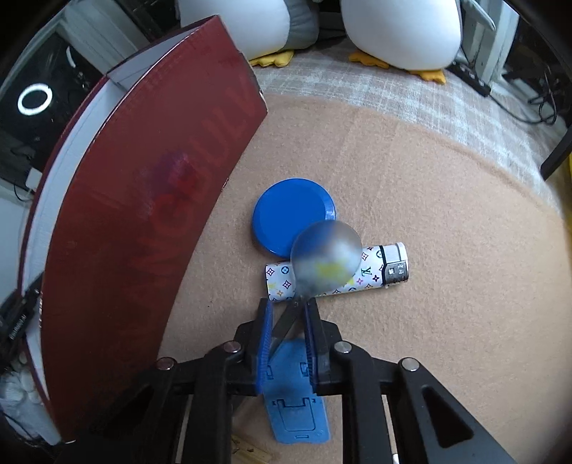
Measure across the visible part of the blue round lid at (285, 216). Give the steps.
Actual span ≈ 5.1 cm
Endpoints: (258, 241), (321, 186)
Span in the image = √((321 - 258)² + (241 - 186)²) = 84 px
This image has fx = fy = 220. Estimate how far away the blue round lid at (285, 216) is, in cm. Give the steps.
Distance from the camera = focal length × actual span / span in the image = 220 × 5.1 / 84 = 13.4 cm
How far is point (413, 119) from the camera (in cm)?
13.6
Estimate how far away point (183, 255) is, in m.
0.142
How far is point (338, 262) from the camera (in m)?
0.107
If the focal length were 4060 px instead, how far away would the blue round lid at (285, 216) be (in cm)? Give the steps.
Distance from the camera = focal length × actual span / span in the image = 4060 × 5.1 / 84 = 246.5 cm
